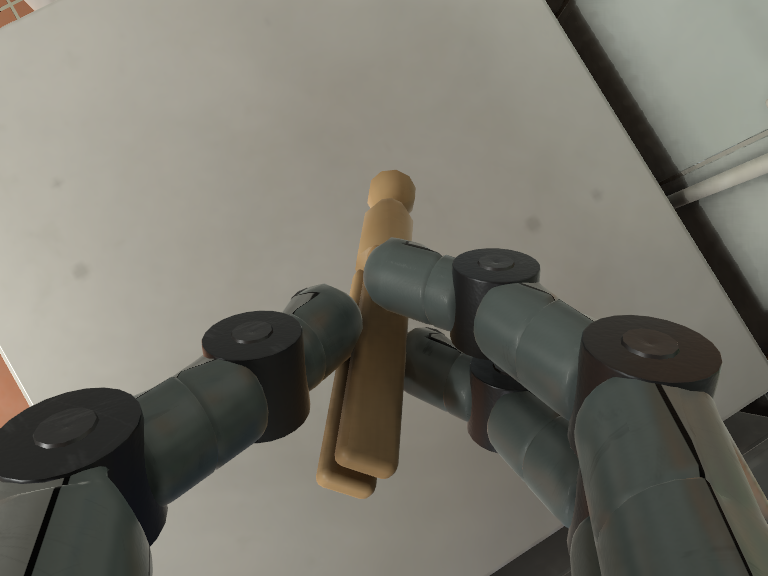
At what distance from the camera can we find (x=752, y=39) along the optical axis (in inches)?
15.44

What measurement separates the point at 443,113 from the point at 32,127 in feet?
1.124

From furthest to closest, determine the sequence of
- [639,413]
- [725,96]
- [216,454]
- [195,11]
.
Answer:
[195,11], [725,96], [216,454], [639,413]

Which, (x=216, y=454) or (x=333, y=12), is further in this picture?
(x=333, y=12)

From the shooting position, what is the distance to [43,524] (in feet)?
0.208

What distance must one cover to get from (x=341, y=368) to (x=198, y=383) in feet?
0.134

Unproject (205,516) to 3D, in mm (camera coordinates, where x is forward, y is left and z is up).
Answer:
(448, 142, -182)

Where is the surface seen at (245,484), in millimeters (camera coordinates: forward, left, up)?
(452, 111, -158)

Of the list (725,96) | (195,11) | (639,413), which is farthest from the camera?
(195,11)

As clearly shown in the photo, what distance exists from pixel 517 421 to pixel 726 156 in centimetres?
46.9

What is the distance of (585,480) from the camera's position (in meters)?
0.067

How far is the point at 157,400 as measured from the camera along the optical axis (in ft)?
0.283

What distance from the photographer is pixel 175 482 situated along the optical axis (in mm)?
85

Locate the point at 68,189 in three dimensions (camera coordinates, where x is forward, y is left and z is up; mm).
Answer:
(462, 259, 81)

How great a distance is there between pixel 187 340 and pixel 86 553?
1.366ft

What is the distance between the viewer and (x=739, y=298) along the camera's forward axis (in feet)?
1.799

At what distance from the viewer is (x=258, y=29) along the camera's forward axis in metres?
0.484

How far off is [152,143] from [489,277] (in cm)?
44.3

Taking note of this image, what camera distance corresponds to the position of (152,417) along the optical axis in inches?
3.32

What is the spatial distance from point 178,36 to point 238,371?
0.470 metres

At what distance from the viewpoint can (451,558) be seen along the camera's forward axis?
0.458m

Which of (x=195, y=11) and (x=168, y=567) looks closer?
(x=168, y=567)
